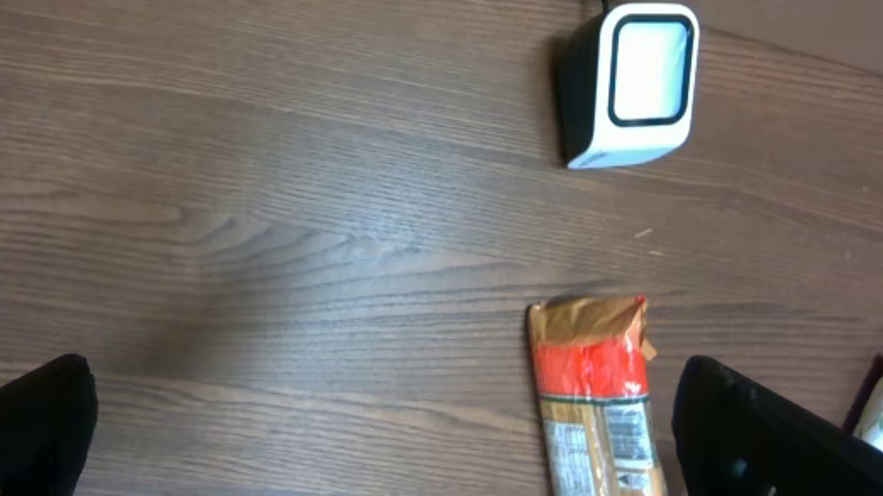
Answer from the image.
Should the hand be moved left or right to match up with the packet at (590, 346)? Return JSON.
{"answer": "right"}
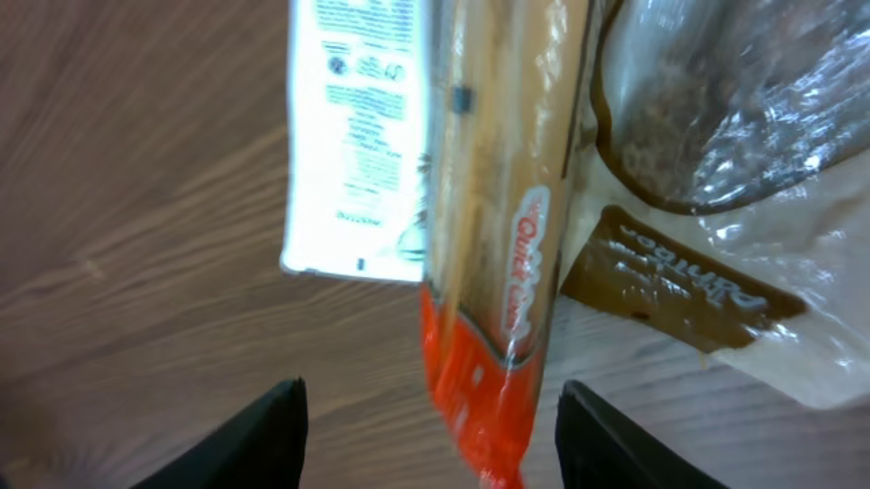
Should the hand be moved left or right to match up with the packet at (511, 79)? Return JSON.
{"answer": "right"}
